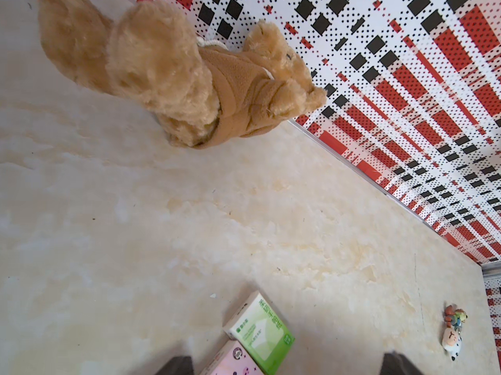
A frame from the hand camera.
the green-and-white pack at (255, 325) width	51 mm.
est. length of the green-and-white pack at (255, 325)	76 mm.
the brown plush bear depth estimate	269 mm.
